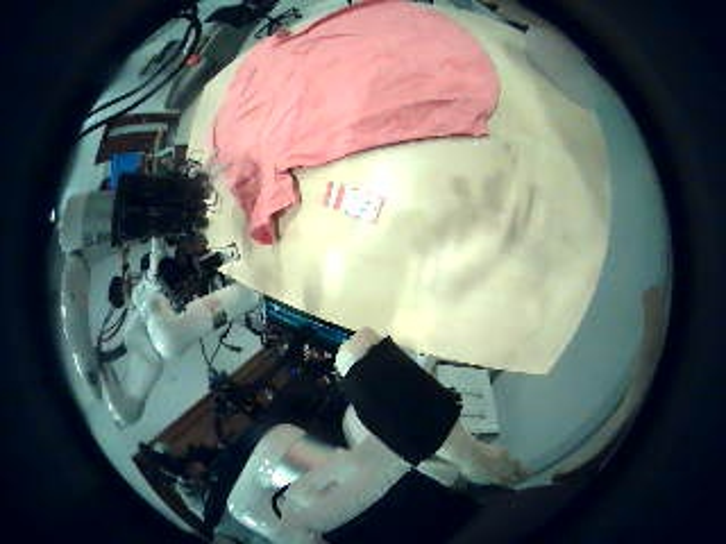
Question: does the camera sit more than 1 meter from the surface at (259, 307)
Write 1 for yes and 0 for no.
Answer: 0

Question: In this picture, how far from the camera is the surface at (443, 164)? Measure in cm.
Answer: The surface at (443, 164) sits about 19.0 centimeters away.

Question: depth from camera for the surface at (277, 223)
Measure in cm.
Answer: It's about 31.3 centimeters away.

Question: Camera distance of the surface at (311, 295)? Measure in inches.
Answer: I'd say 13.2 inches.

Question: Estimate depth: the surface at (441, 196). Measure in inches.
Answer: It's 8.1 inches away.

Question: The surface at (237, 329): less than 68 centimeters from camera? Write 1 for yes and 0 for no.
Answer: 0

